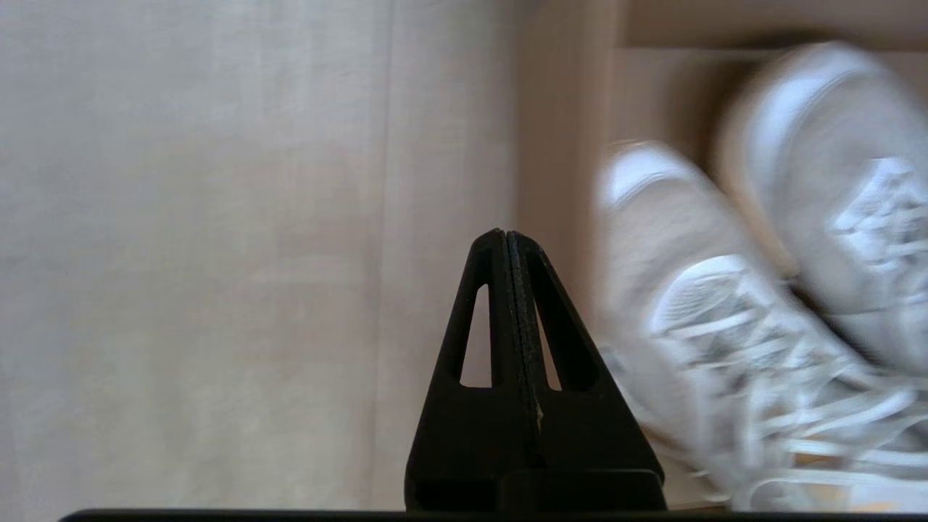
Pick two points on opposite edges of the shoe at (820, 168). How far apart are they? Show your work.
Actual size ~ 14.1 cm
Edge pixels: (820, 43), (820, 313)
Apparent size = 313 - 43 = 270 px
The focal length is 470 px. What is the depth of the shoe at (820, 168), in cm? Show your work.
Distance = focal length * actual size / apparent size = 470 * 14.1 / 270 = 24.5 cm
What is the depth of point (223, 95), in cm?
26.0
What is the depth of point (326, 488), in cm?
31.0
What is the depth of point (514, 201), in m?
0.284
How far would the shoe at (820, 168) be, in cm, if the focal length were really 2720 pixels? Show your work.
Distance = focal length * actual size / apparent size = 2720 * 14.1 / 270 = 142.0 cm
